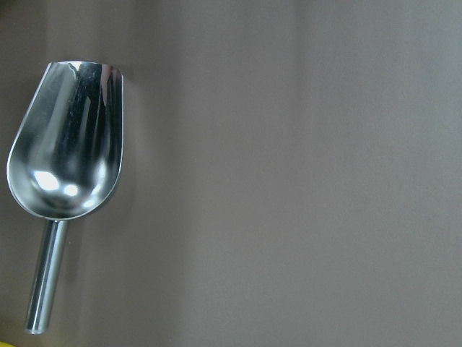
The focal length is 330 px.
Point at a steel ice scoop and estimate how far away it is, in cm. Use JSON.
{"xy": [68, 144], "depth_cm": 28.7}
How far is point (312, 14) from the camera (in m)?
0.306
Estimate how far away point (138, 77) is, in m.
0.315
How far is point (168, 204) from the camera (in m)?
0.320
